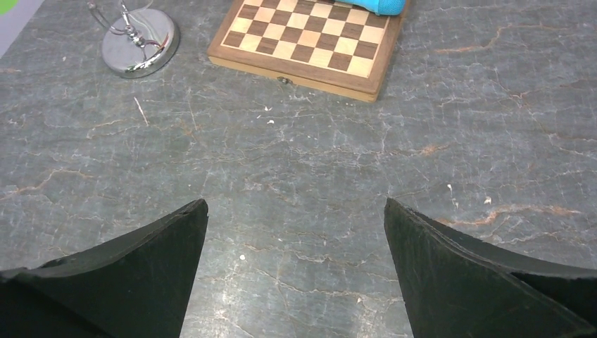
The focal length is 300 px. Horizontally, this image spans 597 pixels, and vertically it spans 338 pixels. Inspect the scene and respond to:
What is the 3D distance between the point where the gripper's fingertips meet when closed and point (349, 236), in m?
0.262

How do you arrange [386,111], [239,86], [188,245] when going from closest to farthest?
[188,245] → [386,111] → [239,86]

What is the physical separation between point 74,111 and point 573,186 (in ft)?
2.515

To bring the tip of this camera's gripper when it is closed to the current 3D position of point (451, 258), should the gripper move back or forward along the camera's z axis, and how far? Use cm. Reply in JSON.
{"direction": "back", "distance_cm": 6.5}

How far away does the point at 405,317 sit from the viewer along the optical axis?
0.352 m

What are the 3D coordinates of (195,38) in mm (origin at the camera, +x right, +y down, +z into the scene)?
(-185, -240, 551)

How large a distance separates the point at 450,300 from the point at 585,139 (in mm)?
456

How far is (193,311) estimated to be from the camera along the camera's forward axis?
390 mm

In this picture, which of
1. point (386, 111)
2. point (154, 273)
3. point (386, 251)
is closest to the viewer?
point (154, 273)

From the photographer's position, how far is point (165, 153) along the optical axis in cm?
47.7

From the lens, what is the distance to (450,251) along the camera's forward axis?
8.4 centimetres

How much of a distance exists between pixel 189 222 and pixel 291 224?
0.292m

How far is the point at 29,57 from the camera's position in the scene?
0.601 metres

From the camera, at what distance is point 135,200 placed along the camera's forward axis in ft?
1.498

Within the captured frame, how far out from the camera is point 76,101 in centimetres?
54.3

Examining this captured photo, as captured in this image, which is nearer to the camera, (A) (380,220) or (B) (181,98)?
(A) (380,220)

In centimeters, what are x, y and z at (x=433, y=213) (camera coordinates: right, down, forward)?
(17.4, 5.5, 38.8)

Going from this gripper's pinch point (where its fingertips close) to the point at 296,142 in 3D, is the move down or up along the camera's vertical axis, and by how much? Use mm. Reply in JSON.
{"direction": "up", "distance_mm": 58}

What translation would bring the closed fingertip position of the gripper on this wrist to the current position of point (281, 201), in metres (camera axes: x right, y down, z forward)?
(-0.021, 0.026, 0.273)

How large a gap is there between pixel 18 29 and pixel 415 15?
792 millimetres

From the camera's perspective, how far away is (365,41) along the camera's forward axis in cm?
46.3

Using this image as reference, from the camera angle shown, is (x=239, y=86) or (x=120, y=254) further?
(x=239, y=86)

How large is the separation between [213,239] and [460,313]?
377 millimetres

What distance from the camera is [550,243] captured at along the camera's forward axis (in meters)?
0.356

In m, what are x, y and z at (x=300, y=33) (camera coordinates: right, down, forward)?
(0.005, -0.220, 0.487)

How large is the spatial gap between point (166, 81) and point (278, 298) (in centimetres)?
40.3

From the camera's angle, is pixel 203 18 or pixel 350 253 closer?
pixel 350 253
